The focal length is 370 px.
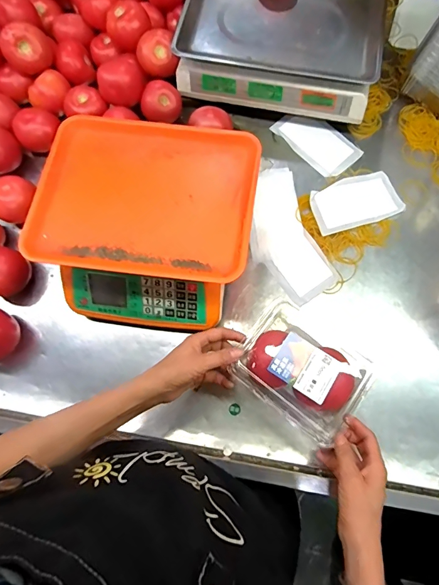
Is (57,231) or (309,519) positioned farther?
(309,519)

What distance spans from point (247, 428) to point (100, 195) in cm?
39.6

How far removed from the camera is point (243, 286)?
61.0 centimetres

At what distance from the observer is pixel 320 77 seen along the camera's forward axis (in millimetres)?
586

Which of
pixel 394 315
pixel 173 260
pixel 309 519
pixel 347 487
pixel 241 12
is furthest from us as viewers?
pixel 309 519

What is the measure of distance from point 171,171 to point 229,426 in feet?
1.24

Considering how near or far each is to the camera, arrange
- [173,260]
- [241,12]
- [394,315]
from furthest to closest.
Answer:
[241,12] > [394,315] > [173,260]

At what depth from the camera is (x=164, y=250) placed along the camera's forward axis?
0.52 m

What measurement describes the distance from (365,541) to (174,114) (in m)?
0.69

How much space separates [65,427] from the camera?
44.8 cm

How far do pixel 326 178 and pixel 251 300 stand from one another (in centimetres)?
25.5

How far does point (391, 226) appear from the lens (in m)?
0.61

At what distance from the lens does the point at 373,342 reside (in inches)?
22.08

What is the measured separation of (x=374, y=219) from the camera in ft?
1.99

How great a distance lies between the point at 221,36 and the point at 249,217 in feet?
1.17

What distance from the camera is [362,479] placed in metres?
0.42

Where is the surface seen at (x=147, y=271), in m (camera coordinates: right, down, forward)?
(-0.092, -0.029, 0.505)

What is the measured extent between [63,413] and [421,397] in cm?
48.0

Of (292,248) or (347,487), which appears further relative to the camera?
(292,248)

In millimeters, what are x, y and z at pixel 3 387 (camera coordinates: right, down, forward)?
(-317, 139, 602)

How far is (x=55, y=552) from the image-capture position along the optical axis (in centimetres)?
23.4

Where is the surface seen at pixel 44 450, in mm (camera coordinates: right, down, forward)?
(-187, 170, 439)

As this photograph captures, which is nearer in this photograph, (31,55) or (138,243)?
(138,243)
